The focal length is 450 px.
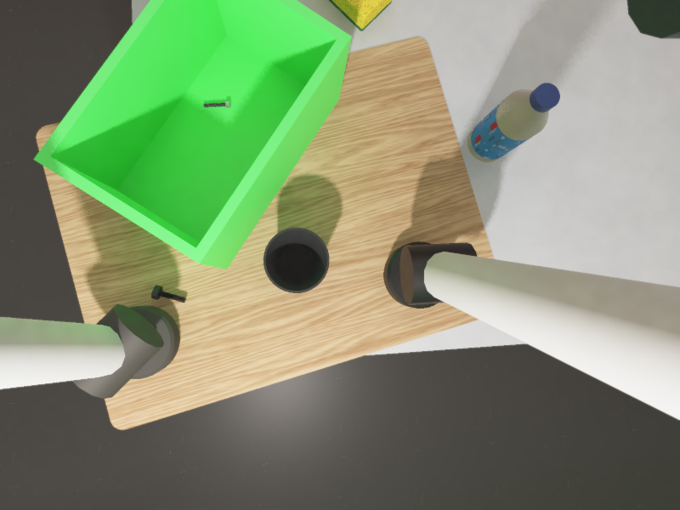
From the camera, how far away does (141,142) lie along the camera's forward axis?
0.61 meters

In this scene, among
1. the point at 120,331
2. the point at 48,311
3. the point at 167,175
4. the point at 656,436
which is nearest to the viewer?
the point at 120,331

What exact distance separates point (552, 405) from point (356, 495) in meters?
0.65

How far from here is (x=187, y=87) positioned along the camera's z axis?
2.092ft

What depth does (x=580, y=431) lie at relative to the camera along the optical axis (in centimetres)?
137.1

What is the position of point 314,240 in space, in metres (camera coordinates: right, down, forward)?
(-0.034, -0.019, 0.581)

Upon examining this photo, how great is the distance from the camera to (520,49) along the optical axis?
27.43 inches

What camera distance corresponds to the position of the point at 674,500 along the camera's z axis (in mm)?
1381

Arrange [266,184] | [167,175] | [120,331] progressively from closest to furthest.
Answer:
[120,331] → [266,184] → [167,175]

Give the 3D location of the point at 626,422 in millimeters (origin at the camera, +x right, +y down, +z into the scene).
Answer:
(891, 519, 1385)

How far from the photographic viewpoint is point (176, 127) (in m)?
0.64

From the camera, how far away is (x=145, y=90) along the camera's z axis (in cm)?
54.8

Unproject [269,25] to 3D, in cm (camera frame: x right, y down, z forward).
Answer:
(-8.7, -28.5, 55.5)

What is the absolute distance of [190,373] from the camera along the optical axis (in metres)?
0.62

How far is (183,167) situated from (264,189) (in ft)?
0.53

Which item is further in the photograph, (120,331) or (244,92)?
(244,92)

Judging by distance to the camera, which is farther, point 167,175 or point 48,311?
point 48,311

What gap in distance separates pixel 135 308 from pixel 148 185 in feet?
0.57

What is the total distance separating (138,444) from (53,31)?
122.8 centimetres

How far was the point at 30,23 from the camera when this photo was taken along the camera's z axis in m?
1.32

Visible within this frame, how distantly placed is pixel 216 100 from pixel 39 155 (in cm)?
25.8

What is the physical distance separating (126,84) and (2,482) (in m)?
1.29

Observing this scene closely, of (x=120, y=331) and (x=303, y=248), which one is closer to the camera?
(x=120, y=331)
